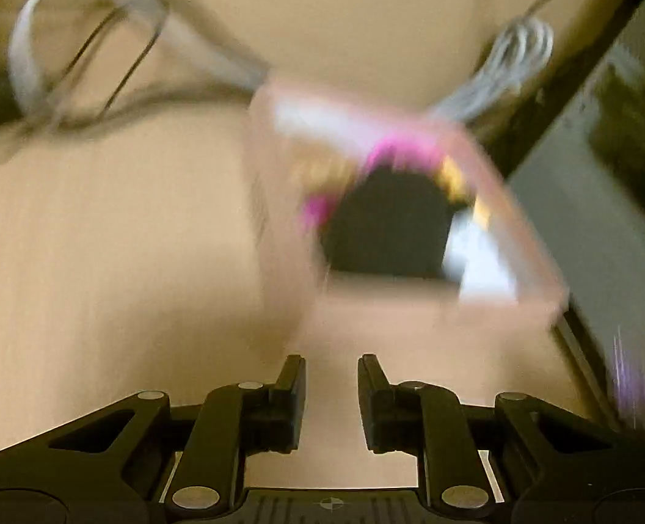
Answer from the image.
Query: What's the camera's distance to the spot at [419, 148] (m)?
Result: 0.392 m, roughly.
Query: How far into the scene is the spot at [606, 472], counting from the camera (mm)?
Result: Roughly 59 mm.
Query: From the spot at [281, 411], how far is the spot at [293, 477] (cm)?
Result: Looks like 13.3 cm.
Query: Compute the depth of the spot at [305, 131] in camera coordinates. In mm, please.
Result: Maybe 352 mm.
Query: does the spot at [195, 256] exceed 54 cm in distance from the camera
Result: no
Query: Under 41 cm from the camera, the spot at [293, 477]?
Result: yes
